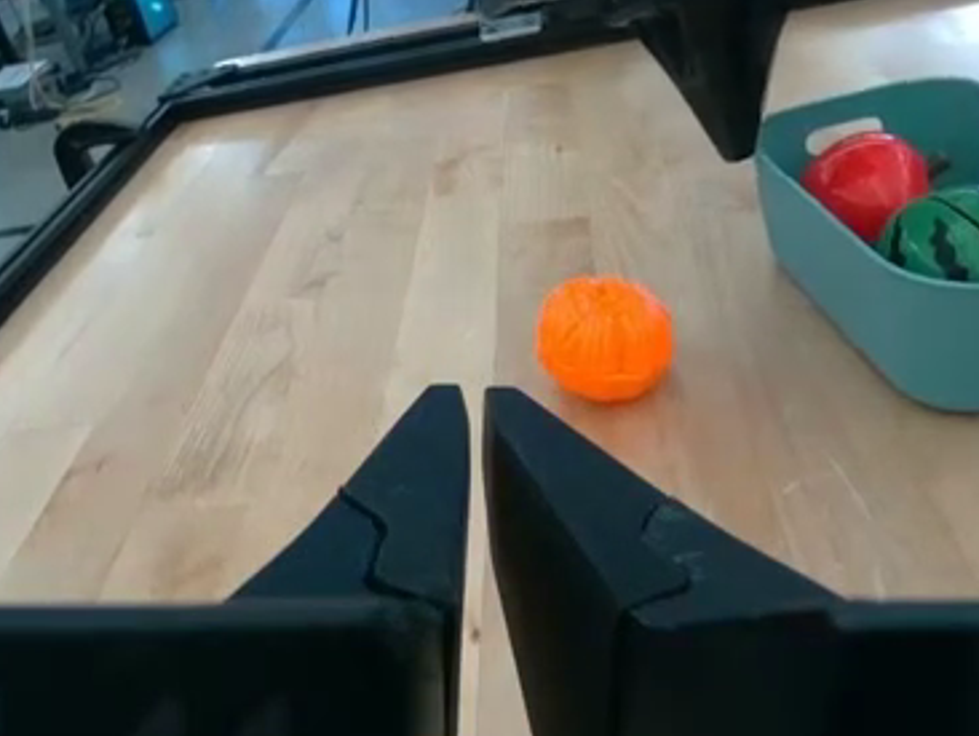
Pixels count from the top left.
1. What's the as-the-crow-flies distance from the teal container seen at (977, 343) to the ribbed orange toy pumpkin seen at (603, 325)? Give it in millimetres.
118 mm
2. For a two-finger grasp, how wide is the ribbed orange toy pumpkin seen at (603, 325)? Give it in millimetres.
51 mm
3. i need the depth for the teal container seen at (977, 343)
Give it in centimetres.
26.4 cm
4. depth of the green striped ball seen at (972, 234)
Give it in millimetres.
286 mm
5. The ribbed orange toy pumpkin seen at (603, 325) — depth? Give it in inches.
12.8 in
